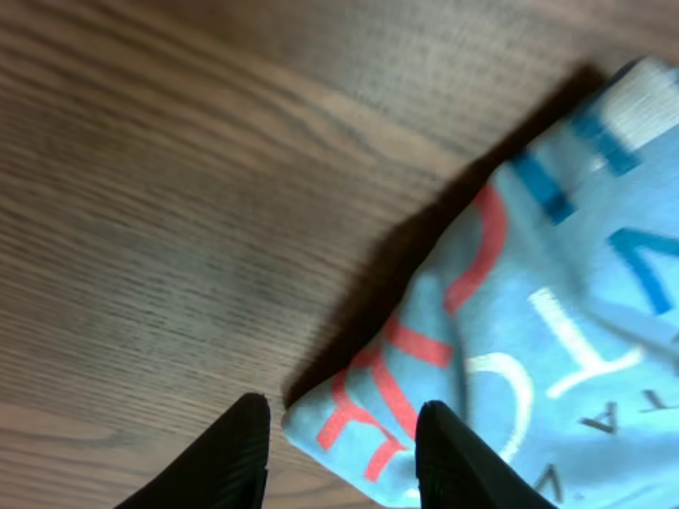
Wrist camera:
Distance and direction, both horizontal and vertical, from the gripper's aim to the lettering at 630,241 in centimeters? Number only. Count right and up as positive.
8, 2
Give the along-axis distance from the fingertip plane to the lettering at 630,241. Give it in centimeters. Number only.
4
